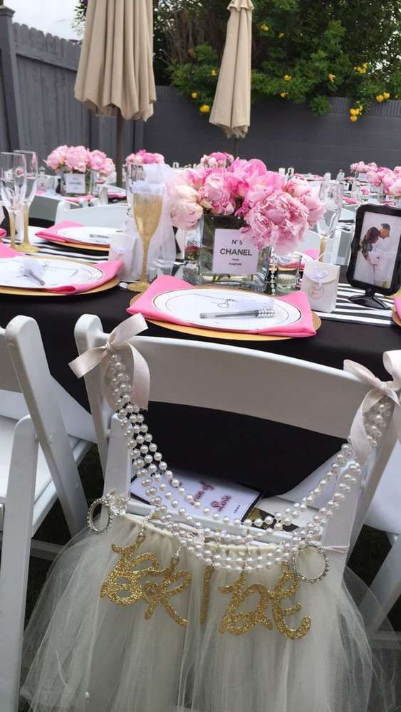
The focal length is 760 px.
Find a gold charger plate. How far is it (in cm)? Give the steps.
Location: (222, 334)
Endpoints: (129, 305), (319, 328)
Apparent size = sqrt((319 - 129)**2 + (328 - 305)**2) = 191 px
Real size ~ 32.2 cm
Depth = focal length * real size / apparent size = 760 * 32.2 / 191 = 128.1 cm
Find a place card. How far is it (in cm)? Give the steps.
Location: (208, 495)
Endpoints: (131, 485), (256, 501)
Apparent size = sqrt((256 - 131)**2 + (501 - 485)**2) = 126 px
Real size ~ 21.2 cm
Depth = focal length * real size / apparent size = 760 * 21.2 / 126 = 127.9 cm
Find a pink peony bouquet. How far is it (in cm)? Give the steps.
Location: (247, 201)
Endpoints: (170, 186), (320, 216)
Apparent size = sqrt((320 - 170)**2 + (216 - 186)**2) = 153 px
Real size ~ 29.4 cm
Depth = focal length * real size / apparent size = 760 * 29.4 / 153 = 146.0 cm
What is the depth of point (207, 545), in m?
1.056
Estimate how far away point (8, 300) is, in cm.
138.2
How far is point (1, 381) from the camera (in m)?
1.092
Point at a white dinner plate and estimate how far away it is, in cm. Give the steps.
Location: (224, 304)
Endpoints: (153, 302), (300, 315)
Apparent size = sqrt((300 - 153)**2 + (315 - 302)**2) = 148 px
Real size ~ 27.2 cm
Depth = focal length * real size / apparent size = 760 * 27.2 / 148 = 139.7 cm
